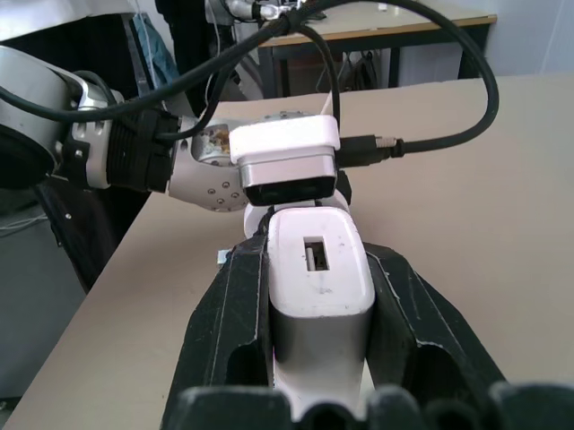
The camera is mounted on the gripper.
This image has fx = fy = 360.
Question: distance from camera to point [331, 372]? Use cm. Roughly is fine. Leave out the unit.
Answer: 8

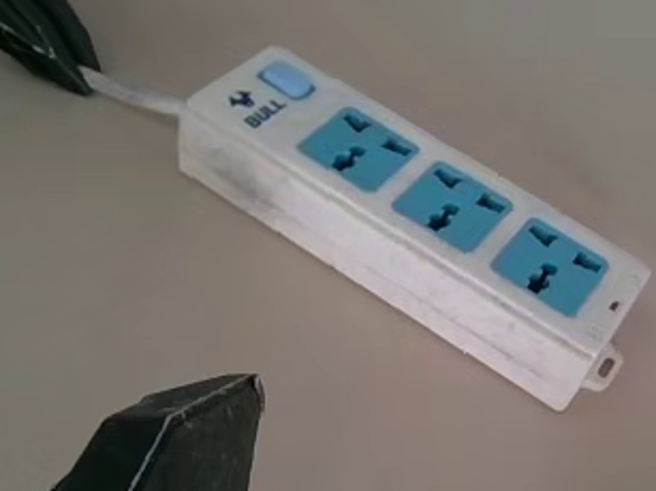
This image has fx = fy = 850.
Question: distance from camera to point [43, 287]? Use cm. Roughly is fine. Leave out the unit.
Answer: 31

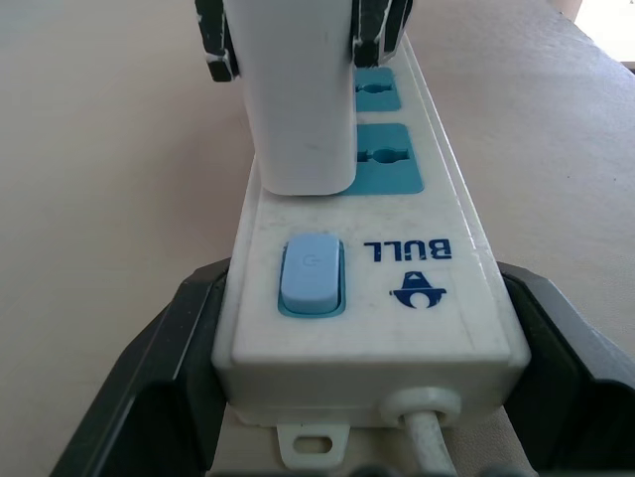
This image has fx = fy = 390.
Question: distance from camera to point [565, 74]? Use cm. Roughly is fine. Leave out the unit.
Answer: 21

